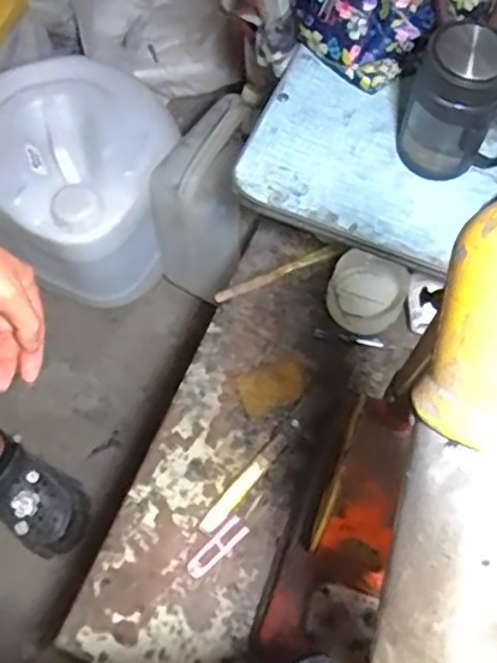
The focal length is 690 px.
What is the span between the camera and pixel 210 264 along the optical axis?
108.6cm

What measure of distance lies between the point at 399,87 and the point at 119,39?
805mm

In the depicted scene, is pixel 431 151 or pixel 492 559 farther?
pixel 431 151

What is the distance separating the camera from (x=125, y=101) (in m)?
0.975

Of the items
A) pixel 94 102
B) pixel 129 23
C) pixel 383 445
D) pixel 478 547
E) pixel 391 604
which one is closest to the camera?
pixel 478 547

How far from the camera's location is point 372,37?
0.649 metres

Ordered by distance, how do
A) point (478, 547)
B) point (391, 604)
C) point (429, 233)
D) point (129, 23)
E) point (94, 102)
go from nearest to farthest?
point (478, 547) → point (391, 604) → point (429, 233) → point (94, 102) → point (129, 23)

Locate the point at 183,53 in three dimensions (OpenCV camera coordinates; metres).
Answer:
(-0.126, -0.536, 1.304)

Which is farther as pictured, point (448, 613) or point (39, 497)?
point (39, 497)

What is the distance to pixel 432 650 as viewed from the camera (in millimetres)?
311

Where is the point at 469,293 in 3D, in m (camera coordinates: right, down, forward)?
(0.085, -0.015, 0.257)

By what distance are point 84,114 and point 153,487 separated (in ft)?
1.817

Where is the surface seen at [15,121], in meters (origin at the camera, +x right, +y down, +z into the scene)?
(-0.344, -0.312, 1.033)

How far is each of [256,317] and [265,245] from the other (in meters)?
0.099

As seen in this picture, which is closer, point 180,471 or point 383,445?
point 383,445

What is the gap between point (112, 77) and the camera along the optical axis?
3.306ft

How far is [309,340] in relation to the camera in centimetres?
81.3

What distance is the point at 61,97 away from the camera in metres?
1.017

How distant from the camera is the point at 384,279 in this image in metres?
0.819

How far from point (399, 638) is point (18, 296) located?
0.321 metres

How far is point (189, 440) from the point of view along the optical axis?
76.9 centimetres

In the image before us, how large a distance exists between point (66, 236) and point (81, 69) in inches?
10.40

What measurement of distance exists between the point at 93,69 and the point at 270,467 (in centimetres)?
66.2
